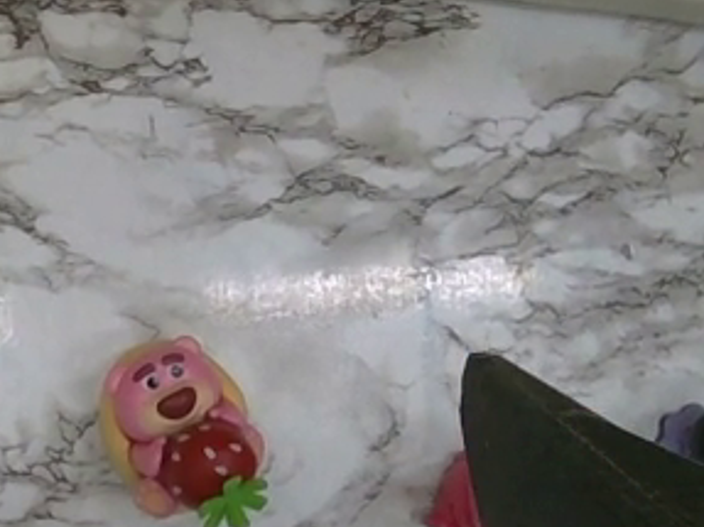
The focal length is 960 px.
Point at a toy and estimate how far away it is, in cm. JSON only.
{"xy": [182, 439], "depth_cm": 31.7}
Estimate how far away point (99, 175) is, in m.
0.368
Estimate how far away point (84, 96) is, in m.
0.372
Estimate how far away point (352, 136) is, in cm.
39.4
